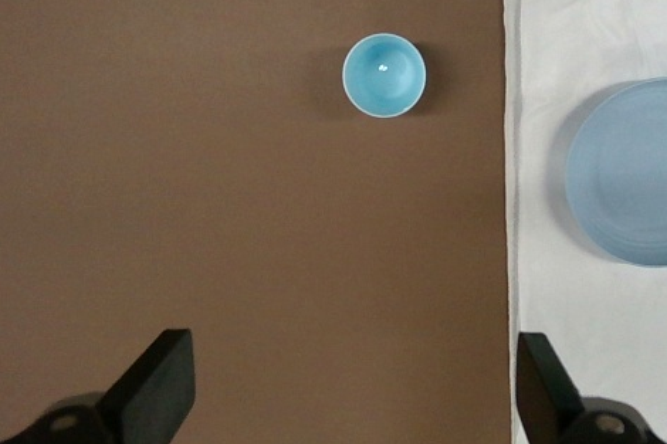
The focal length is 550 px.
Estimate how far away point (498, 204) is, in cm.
58.6
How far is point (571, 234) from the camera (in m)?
0.58
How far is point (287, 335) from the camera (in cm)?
61.5
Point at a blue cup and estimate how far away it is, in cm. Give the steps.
Location: (385, 77)
Opposite edges: (384, 33), (384, 118)
Size in pixels = 118 - 33 = 85 px
Actual size ≈ 8.4 cm
Depth = focal length × actual size / size in pixels = 550 × 8.4 / 85 = 54.4 cm
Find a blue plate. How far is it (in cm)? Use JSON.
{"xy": [663, 170], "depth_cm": 56.7}
